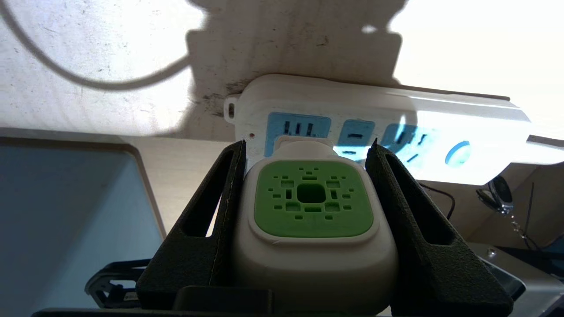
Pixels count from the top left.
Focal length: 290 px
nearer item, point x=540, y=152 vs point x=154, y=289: point x=154, y=289
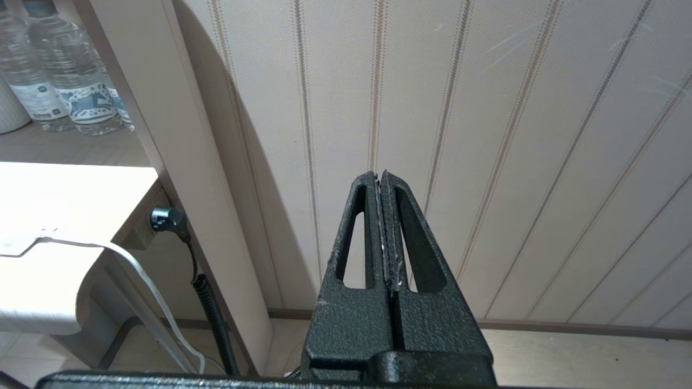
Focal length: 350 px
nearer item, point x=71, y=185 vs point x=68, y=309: point x=68, y=309
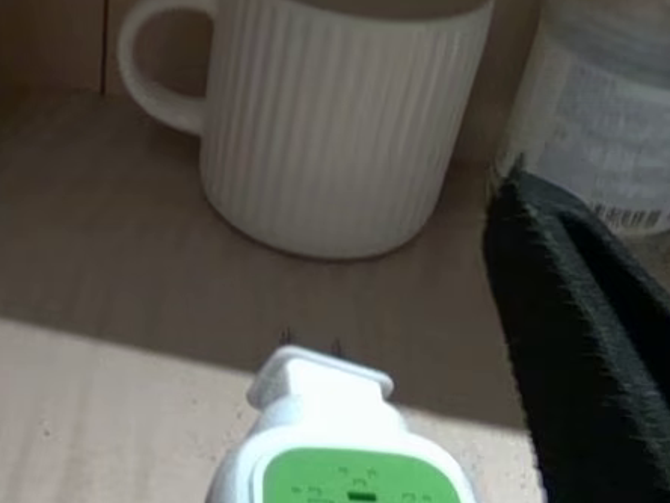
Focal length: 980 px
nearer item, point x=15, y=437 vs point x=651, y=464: point x=651, y=464
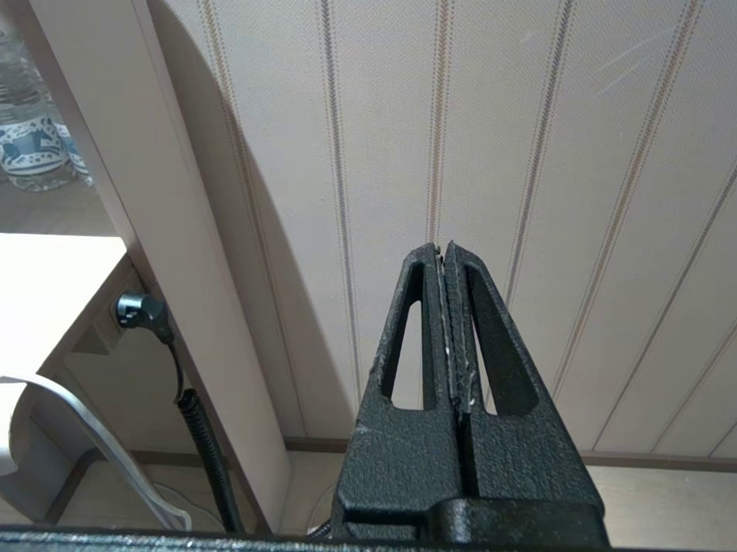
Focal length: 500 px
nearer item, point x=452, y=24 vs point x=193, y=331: point x=452, y=24
